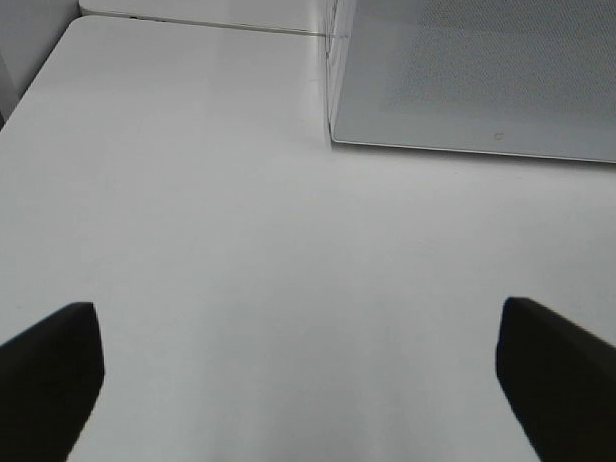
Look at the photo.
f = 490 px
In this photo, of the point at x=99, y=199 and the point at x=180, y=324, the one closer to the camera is the point at x=180, y=324.
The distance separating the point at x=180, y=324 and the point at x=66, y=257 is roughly 12.2 cm.
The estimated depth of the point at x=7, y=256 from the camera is 42.1 cm.
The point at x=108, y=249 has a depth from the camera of 43.3 cm.
